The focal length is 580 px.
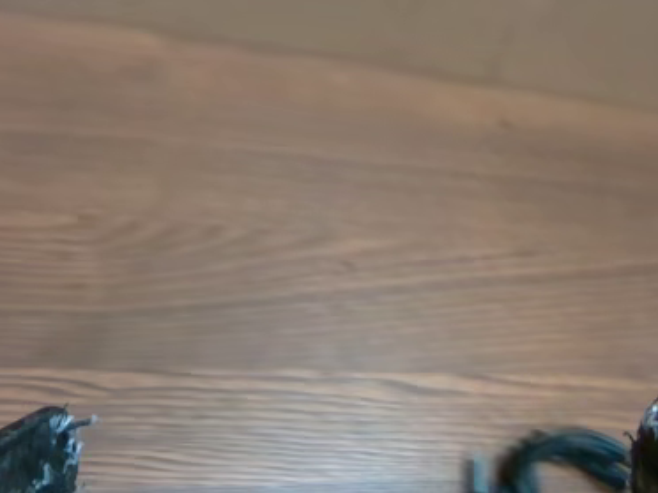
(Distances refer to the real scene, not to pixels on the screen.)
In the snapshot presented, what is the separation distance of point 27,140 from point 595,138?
565 millimetres

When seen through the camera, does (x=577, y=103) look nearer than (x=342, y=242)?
No

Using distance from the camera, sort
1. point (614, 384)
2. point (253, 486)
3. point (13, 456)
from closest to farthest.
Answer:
1. point (13, 456)
2. point (253, 486)
3. point (614, 384)

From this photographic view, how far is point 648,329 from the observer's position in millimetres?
466

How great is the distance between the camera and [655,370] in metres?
0.440

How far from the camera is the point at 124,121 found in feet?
1.631

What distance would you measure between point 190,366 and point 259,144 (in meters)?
0.221

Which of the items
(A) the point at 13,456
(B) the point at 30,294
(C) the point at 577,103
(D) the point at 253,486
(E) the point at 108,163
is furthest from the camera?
(C) the point at 577,103

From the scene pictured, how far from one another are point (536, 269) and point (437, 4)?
0.979 ft

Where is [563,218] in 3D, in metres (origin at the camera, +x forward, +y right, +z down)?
(0.533, 0.223, -0.027)

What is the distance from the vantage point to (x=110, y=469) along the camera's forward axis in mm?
323

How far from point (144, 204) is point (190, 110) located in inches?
4.73

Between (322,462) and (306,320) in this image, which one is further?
(306,320)

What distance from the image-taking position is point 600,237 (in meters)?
0.527

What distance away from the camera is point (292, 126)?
1.761 ft

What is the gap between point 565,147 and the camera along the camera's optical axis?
23.96 inches

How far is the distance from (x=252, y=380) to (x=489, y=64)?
1.532 feet

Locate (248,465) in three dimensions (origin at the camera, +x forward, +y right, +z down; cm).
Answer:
(33.8, -4.6, 12.7)

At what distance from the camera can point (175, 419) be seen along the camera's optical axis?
1.135ft

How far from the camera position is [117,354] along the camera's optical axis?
0.365m

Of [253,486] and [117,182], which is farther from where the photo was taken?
[117,182]

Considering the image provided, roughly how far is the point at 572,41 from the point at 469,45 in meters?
0.119

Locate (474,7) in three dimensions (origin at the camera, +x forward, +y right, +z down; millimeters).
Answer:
(594, 154, -252)
